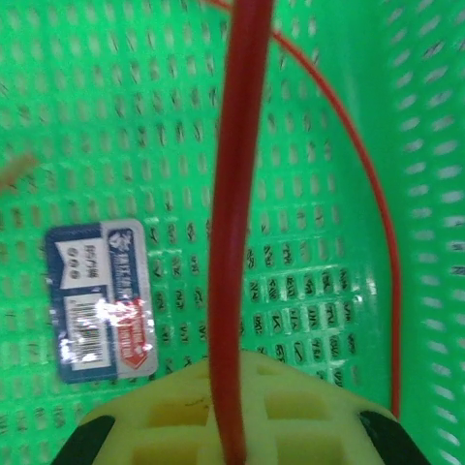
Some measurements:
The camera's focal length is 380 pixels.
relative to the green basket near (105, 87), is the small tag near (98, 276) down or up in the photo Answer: down
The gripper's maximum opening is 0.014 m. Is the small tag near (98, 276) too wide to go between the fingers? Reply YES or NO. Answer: YES
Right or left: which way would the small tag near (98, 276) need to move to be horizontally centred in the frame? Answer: right
